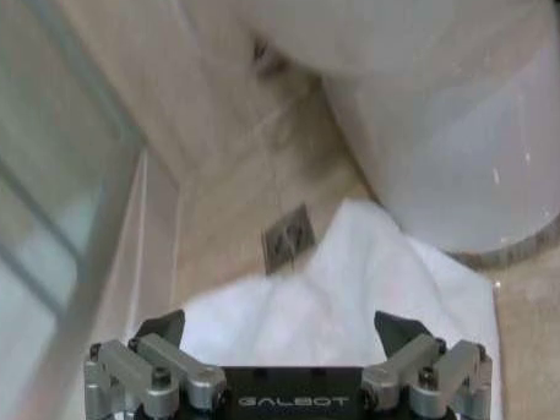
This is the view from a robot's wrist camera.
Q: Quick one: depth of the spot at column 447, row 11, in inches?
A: roughly 11.1 in
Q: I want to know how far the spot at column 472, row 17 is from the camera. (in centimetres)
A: roughly 28.7 cm
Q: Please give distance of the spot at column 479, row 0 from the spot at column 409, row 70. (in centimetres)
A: roughly 9.4 cm
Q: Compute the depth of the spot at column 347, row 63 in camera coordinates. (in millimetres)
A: roughly 360 mm
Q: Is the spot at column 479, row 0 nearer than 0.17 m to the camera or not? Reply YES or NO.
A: NO
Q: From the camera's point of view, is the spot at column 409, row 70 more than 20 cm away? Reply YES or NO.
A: YES
